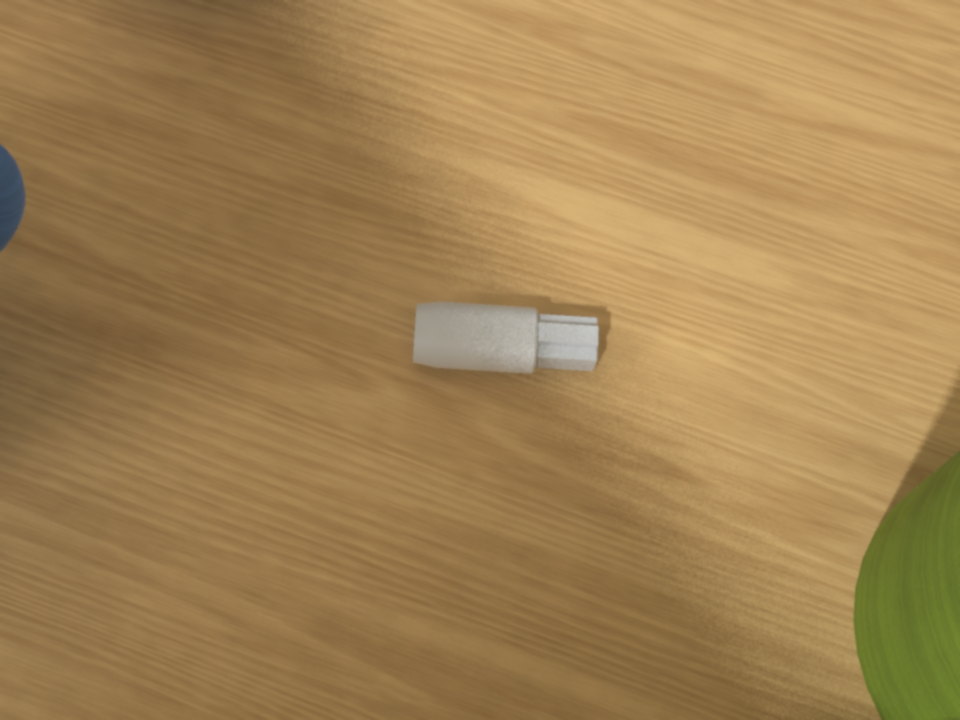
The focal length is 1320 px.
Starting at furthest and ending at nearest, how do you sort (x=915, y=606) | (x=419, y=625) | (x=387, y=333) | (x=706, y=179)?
(x=706, y=179) → (x=387, y=333) → (x=419, y=625) → (x=915, y=606)

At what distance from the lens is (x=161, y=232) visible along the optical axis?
1.115ft

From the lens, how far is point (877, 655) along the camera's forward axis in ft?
0.971

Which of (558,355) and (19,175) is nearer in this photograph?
(19,175)

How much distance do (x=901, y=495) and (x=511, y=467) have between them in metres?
0.096

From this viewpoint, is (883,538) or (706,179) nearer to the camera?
(883,538)

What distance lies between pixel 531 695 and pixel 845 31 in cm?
21.0

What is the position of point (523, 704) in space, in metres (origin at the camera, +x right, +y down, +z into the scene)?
(0.010, 0.078, 0.299)

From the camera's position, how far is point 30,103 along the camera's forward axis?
353mm

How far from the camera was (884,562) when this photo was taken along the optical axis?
0.973 ft

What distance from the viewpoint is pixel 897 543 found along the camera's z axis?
0.292 m

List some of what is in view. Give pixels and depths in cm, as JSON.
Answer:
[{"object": "plug", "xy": [502, 338], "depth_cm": 32.1}]

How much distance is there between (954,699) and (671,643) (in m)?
0.065

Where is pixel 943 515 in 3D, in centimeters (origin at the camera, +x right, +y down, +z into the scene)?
(9.3, 3.1, 26.6)

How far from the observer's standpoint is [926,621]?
268 millimetres

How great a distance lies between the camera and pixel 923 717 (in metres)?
0.282

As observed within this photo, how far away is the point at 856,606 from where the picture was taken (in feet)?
1.018

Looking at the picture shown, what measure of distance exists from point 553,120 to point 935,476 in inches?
5.51
